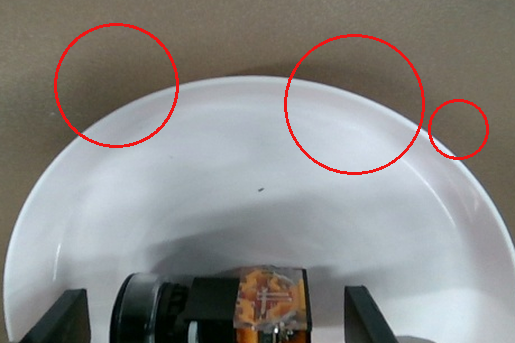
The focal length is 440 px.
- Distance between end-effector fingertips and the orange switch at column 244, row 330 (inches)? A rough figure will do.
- 1in
